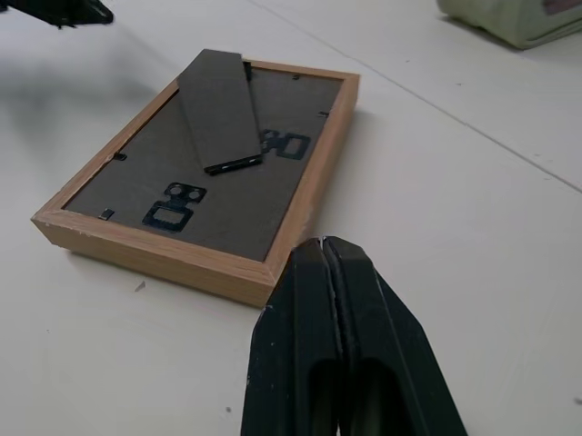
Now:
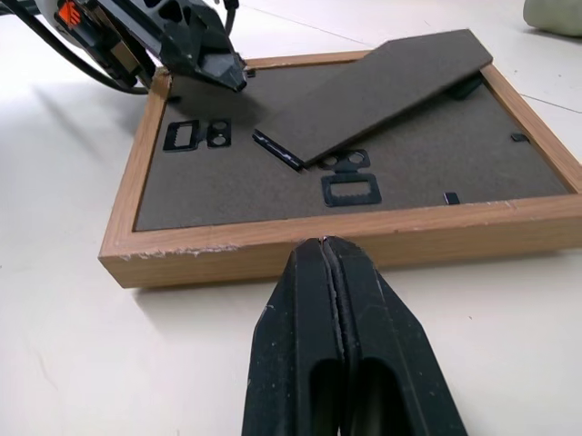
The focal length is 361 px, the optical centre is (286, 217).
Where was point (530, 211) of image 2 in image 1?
[308, 189]
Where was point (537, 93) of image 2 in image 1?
[416, 80]
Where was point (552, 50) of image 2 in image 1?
[452, 37]
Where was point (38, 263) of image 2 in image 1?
out of view
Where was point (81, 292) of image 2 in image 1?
out of view
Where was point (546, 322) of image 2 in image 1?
hidden
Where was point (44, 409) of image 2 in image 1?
out of view
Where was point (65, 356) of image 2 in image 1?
out of view
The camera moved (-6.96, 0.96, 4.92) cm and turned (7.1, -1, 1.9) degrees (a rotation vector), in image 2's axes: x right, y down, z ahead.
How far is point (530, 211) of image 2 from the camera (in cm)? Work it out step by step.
Same point in image 1: (308, 189)
Lens distortion: small
Corrected for the turn = (308, 189) rotated by (-7.1, 1, -1.9) degrees = (314, 233)
Disparity in x = 314 - 530 = -216 px
Pixels from centre = 314 - 286 = 28 px
Depth = (focal length * move right - pixels from centre * move ahead) / disparity = (361 * (-6.96) - 28 * 4.92) / (-216) = (-2512.56 - 137.76) / (-216) = -2650.32 / (-216) = 12.3 cm
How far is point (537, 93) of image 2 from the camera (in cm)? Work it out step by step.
Same point in image 1: (416, 80)
Lens distortion: small
Corrected for the turn = (416, 80) rotated by (-7.1, 1, -1.9) degrees = (414, 124)
Disparity in x = 414 - 537 = -123 px
Pixels from centre = 414 - 286 = 128 px
Depth = (focal length * move right - pixels from centre * move ahead) / disparity = (361 * (-6.96) - 128 * 4.92) / (-123) = (-2512.56 - 629.76) / (-123) = -3142.32 / (-123) = 25.5 cm
